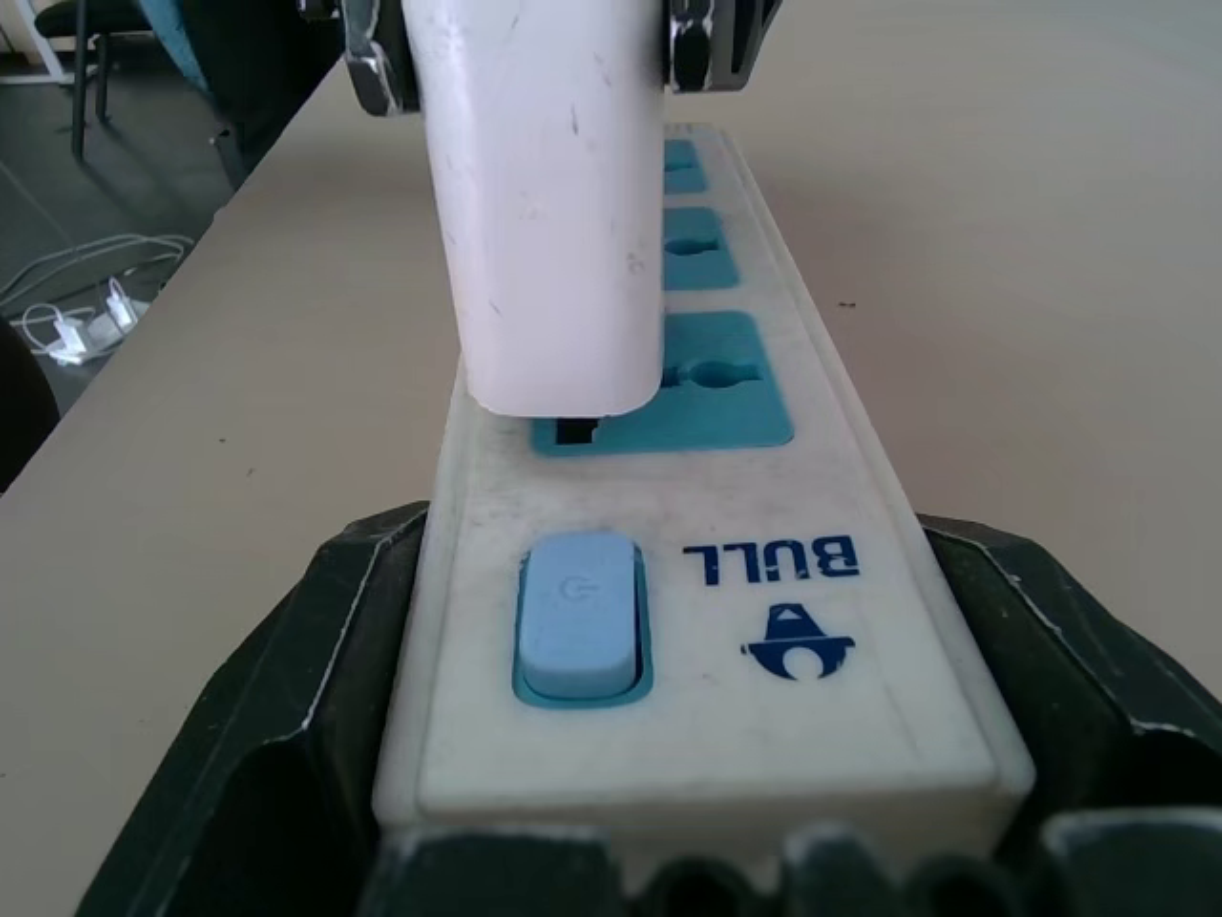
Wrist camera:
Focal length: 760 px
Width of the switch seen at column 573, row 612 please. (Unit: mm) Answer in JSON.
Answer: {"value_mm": 11}
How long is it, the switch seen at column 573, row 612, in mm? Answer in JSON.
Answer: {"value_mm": 17}
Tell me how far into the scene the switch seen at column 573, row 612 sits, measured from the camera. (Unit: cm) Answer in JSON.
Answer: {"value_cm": 7.0}
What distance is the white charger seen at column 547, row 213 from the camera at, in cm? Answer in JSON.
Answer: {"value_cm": 6.9}
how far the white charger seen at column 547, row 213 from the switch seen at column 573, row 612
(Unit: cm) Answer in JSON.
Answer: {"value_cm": 3.7}
